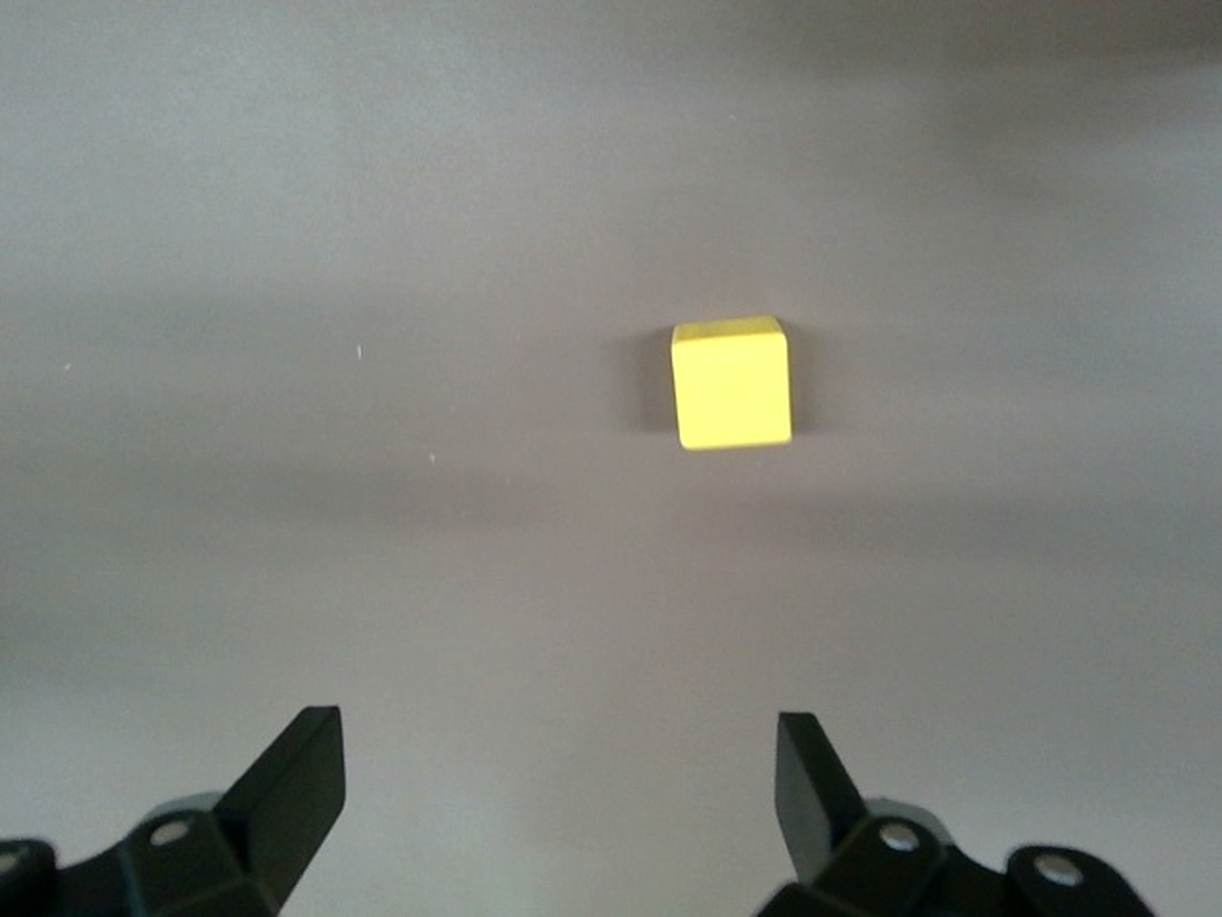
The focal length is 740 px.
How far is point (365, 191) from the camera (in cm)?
36.2
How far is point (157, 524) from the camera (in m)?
0.442
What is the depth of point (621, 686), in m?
0.445
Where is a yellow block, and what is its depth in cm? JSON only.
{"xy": [732, 363], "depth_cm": 32.2}
